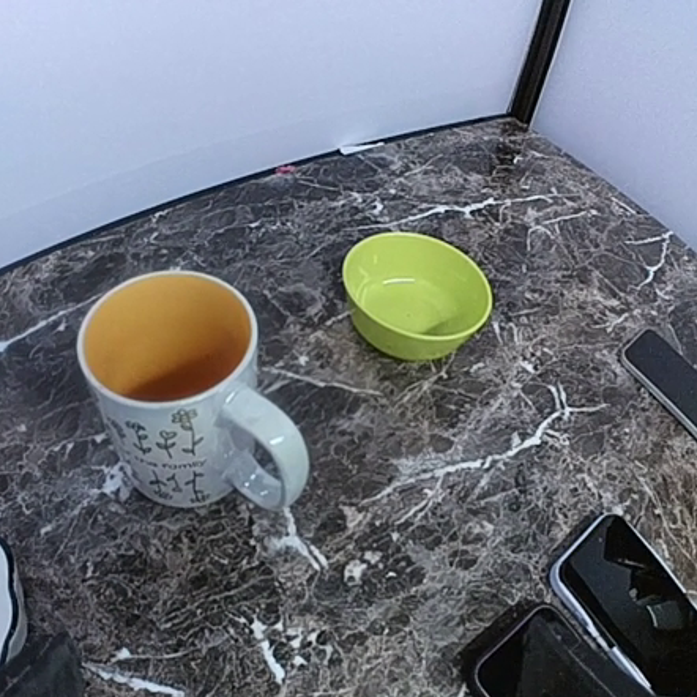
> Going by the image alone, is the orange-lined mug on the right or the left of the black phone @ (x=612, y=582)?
left
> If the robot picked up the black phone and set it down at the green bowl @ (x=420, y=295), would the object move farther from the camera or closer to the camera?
farther
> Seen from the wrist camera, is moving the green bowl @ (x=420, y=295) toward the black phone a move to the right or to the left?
right
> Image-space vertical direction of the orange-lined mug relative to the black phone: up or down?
up
